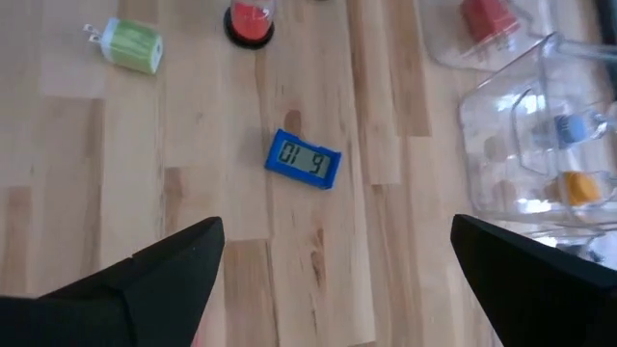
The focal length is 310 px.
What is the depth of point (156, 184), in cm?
25.0
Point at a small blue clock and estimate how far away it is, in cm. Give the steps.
Pixel: (304, 159)
Endpoints: (269, 147), (336, 172)
Size in pixels = sqrt((336 - 269)**2 + (172 - 147)**2) = 72 px
Real size ~ 6.4 cm
Depth = focal length * real size / size in pixels = 310 * 6.4 / 72 = 27.6 cm
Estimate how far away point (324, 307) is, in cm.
27.6
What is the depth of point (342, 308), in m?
0.28
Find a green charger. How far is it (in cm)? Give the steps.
Pixel: (136, 44)
Endpoints: (115, 63), (129, 20)
Size in pixels = sqrt((129 - 115)**2 + (63 - 20)**2) = 45 px
Real size ~ 3.4 cm
Depth = focal length * real size / size in pixels = 310 * 3.4 / 45 = 23.4 cm
